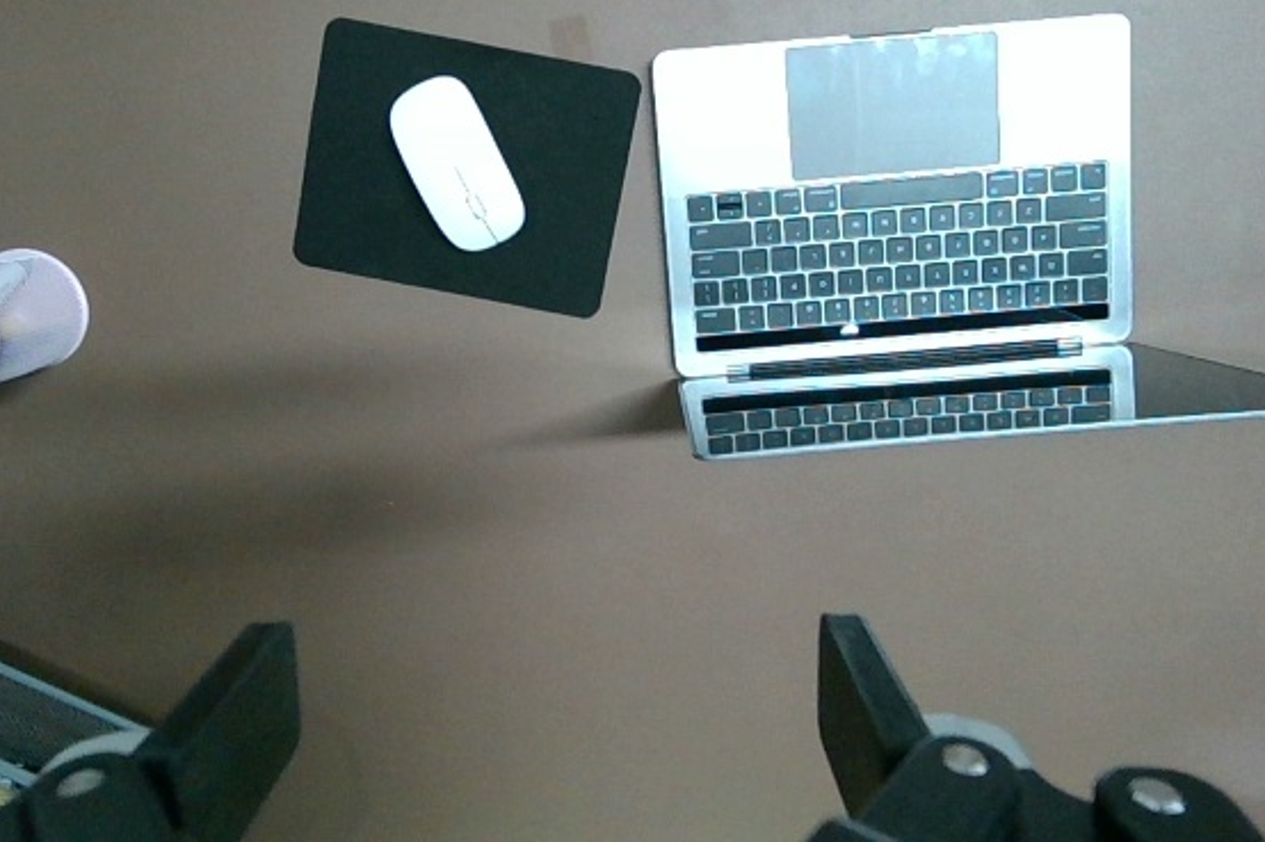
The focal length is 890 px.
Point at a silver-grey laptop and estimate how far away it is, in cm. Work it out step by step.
Position in the image: (898, 208)
Opposite edges: (668, 255), (1130, 218)
Size in the image = √((1130 - 668)² + (255 - 218)²) = 463 px
Physical size ≈ 30.1 cm
Depth = focal length · physical size / size in the image = 890 · 30.1 / 463 = 57.9 cm
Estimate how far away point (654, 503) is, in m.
0.605
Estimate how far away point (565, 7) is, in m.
0.561
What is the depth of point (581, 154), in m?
0.574
